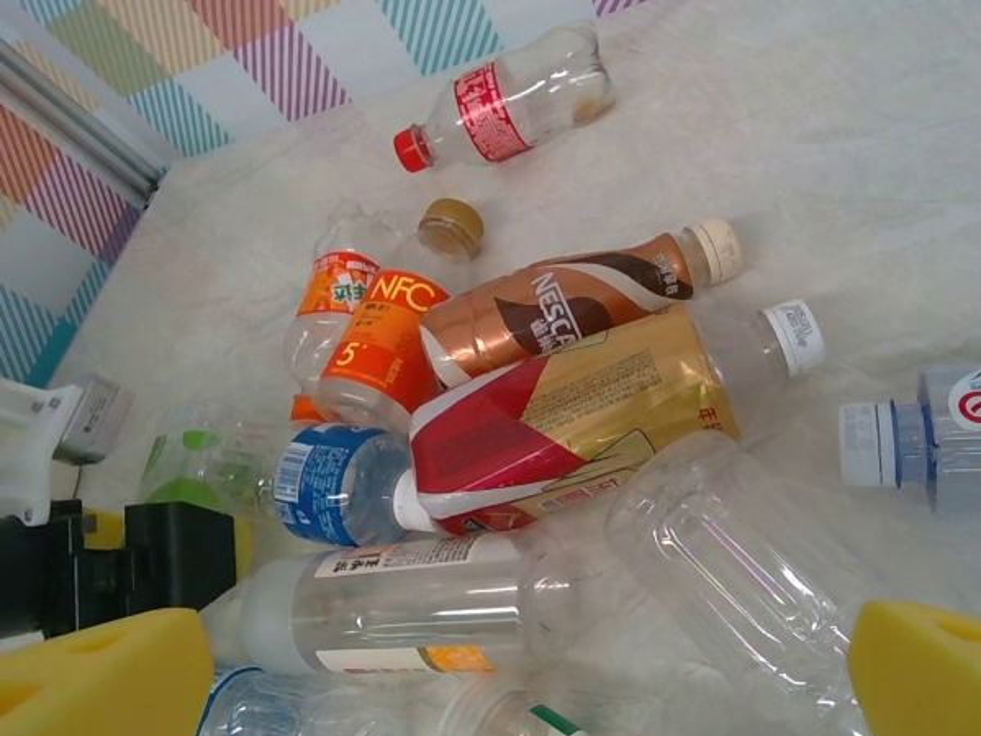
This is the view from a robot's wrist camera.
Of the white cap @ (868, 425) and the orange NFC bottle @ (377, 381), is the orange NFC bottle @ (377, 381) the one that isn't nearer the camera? Yes
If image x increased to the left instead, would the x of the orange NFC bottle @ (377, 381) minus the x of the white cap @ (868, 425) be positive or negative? Positive
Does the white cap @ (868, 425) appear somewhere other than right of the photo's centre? No
